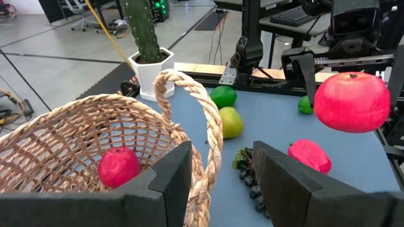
Query: side-to-side offset of the apple at [351, 100] from fingertips
(in millimetres) Reply in plain English.
Result: From here, 153 millimetres to the right.
Query: Distance the end effector must still advance to come level with the apple at [351, 100] (millimetres)? Reply in plain English.
Result: 119 millimetres in the pointing direction.
Query: From the tips of the fingers, how far forward along the approach axis is the red pepper-like fruit at [310, 155] (millimetres)? Reply in plain English.
Result: Still 262 millimetres.
Query: From the tips of the fingers, how far forward along the approach axis is the loop handle at [199, 92] (millimetres)? Reply in plain English.
Result: Around 57 millimetres forward.
Query: how far is the loop handle at [199, 92] off the gripper centerline, left or right (millimetres)? Reply in plain English.
Result: 13 millimetres to the left.
